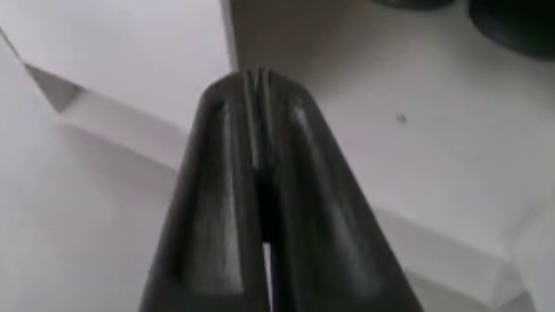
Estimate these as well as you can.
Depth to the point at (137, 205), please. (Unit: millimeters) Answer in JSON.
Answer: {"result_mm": 814}
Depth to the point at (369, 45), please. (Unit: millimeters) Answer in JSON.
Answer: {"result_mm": 695}
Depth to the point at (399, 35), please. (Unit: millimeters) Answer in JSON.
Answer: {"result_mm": 691}
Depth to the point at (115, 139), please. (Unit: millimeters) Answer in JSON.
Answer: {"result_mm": 841}
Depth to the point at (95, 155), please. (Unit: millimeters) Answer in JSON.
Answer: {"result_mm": 836}
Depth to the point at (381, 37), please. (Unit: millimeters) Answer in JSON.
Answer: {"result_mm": 693}
